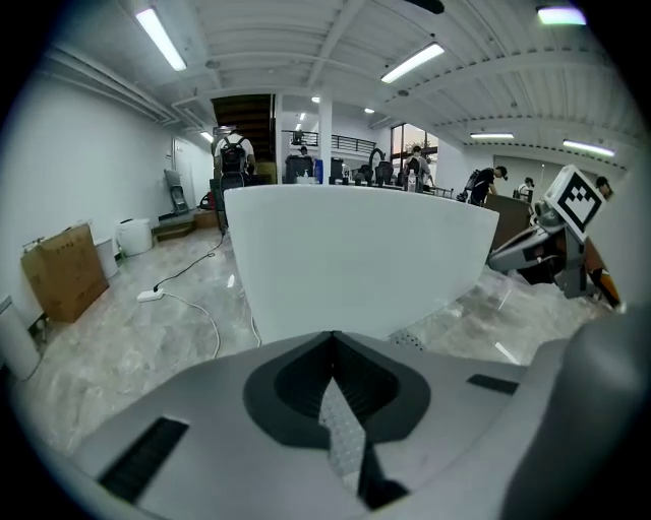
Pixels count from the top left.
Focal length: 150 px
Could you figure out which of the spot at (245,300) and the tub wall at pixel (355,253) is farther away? The spot at (245,300).
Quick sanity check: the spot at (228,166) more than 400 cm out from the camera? No.
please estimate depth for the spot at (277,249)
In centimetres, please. ~32.1 cm.
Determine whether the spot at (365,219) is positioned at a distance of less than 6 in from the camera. No.
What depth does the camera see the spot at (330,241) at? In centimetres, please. ~35.2 cm.
